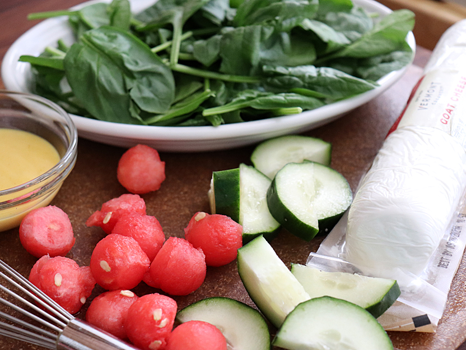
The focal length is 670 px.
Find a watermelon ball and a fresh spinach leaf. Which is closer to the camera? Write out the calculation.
Watermelon ball: pixel (63, 281), depth ≈ 31.5 cm
Fresh spinach leaf: pixel (265, 102), depth ≈ 39.3 cm
Comparison: 31.5 < 39.3
Answer: watermelon ball
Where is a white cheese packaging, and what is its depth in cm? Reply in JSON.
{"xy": [406, 201], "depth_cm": 31.6}
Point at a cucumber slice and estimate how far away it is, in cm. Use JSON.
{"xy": [348, 288], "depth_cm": 31.2}
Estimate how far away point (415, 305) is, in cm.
31.2
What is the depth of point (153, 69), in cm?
40.6
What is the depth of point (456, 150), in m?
0.347
